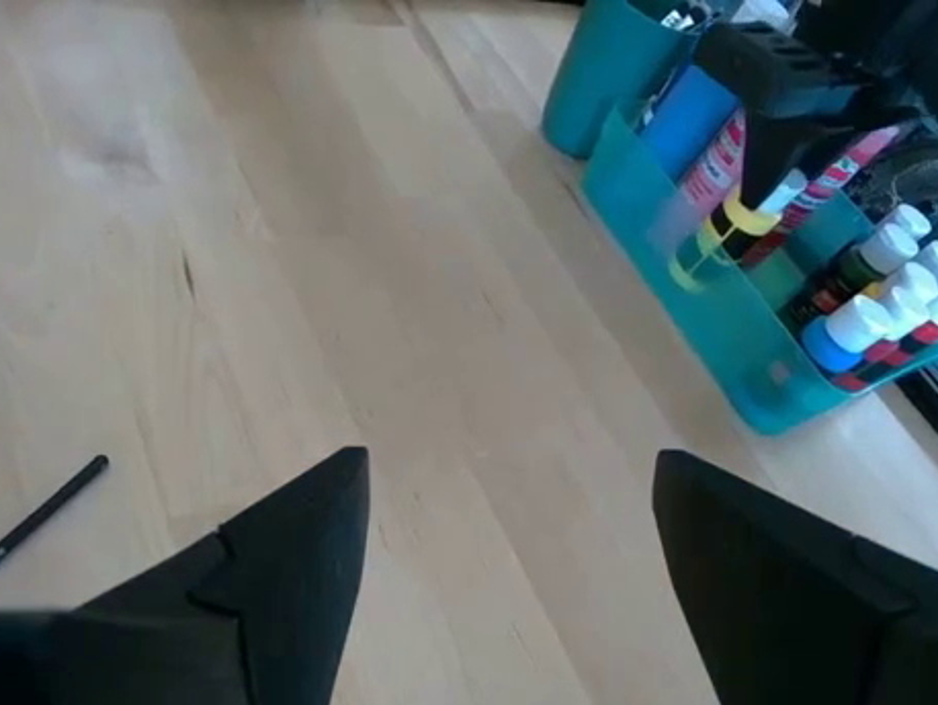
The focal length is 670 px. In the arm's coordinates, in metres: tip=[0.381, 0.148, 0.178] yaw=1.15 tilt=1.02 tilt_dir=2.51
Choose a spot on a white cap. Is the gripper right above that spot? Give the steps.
White cap: at (859, 324)
Spot straight below the gripper: (326, 689)
Offset right in the picture ≈ 0.259 m
Offset up in the picture ≈ 0.183 m
Picture right, in the arm's axes = (cos(yaw), sin(yaw)) = (cos(1.15), sin(1.15)) = (0.408, 0.913)
Picture up, in the arm's axes = (-sin(yaw), cos(yaw)) = (-0.913, 0.408)
Move = offset right × picture right + offset up × picture up = 0.259 × (0.408, 0.913) + 0.183 × (-0.913, 0.408) = (-0.061, 0.311) m
Target = tip + move = (0.381, 0.148) + (-0.061, 0.311) = (0.320, 0.459) m
Length of the move = √((-0.061)² + 0.311²) = 0.317 m
Lined up (within 0.02 m)? 0.317 ≥ 0.02, so no
